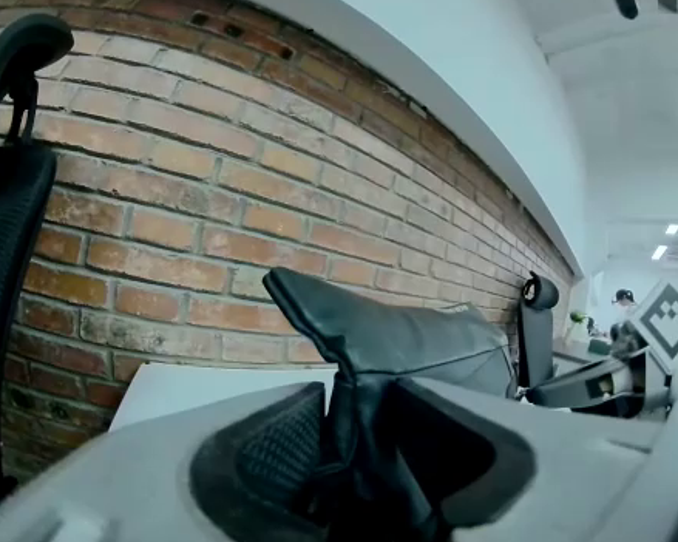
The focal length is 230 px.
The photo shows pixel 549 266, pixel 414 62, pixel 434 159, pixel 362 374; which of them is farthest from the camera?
pixel 549 266

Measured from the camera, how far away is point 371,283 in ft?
1.698

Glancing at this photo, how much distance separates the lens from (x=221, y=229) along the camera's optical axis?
36.6 cm

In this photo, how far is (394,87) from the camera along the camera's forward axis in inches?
19.60

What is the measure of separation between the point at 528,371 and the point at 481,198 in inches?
28.67

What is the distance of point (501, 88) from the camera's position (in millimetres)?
529

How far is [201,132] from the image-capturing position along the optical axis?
33.1cm

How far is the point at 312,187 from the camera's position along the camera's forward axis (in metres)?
0.434

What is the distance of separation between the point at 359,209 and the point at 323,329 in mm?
425

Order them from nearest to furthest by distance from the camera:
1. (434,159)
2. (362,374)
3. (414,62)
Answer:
1. (362,374)
2. (414,62)
3. (434,159)

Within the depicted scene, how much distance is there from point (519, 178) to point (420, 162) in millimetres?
433

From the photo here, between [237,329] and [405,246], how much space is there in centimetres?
41.5

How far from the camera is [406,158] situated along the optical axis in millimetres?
538

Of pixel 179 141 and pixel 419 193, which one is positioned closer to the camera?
pixel 179 141

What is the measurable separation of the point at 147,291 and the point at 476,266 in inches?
34.72

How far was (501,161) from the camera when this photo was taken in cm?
60.6

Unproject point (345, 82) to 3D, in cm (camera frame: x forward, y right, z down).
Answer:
(43.9, 0.5, -42.1)

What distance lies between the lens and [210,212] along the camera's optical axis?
1.166ft

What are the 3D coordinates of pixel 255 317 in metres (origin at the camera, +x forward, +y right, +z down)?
(0.405, -0.149, 0.082)

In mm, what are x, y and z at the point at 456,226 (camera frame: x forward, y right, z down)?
(654, 358, -139)

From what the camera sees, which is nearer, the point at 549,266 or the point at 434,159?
the point at 434,159

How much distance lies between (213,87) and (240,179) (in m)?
0.181

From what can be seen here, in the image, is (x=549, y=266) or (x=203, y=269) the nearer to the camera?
(x=203, y=269)
